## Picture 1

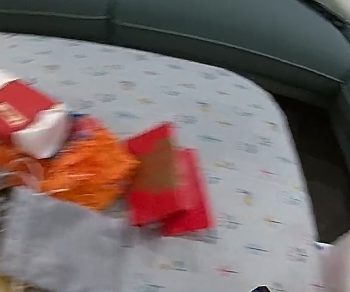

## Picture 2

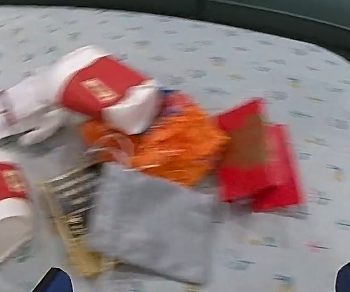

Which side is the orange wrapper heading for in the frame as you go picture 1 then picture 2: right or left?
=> right
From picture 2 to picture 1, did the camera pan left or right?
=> right
